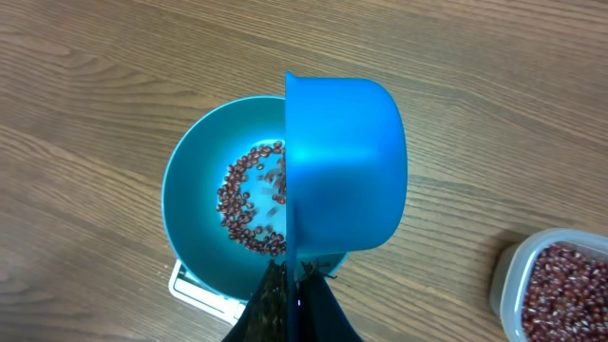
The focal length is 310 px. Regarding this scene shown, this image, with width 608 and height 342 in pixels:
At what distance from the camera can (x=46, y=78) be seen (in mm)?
396

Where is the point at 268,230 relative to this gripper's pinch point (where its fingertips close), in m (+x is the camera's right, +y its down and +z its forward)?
(-0.032, 0.025, 0.206)

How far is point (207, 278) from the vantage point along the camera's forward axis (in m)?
0.25

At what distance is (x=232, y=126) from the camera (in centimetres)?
28.7

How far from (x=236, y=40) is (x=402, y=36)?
202 millimetres

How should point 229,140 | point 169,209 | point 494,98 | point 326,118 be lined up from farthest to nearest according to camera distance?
point 494,98, point 229,140, point 169,209, point 326,118

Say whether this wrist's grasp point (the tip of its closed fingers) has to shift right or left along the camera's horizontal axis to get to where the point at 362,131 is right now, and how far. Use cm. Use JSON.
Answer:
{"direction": "right", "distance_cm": 1.8}

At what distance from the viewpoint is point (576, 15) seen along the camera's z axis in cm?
35.2

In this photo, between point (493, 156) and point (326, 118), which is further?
point (493, 156)

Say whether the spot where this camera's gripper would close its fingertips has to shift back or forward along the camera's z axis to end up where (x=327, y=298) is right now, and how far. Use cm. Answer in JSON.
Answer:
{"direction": "back", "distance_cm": 2.5}

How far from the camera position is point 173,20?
1.288 feet

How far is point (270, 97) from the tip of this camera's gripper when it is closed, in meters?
0.19

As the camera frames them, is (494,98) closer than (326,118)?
No

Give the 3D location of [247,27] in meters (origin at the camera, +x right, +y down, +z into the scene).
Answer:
(-0.067, -0.178, 0.383)

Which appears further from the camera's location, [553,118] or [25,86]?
[25,86]

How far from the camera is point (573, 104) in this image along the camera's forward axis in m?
0.34

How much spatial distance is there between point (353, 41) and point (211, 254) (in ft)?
0.94

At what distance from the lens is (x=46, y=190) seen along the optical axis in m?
0.37

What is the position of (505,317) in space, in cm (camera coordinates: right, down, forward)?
(16.8, 12.2, 25.1)

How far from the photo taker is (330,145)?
89 mm

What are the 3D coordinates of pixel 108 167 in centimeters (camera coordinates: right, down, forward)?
(-23.4, -0.2, 37.1)

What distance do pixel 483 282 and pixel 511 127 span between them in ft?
0.56

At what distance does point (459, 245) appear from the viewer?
1.070 feet

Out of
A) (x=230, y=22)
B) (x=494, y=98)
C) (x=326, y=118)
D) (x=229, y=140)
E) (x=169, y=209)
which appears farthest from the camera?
(x=230, y=22)

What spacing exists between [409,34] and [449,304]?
12.03 inches

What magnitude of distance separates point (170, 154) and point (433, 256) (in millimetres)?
319

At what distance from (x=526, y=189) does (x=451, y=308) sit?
15.0 centimetres
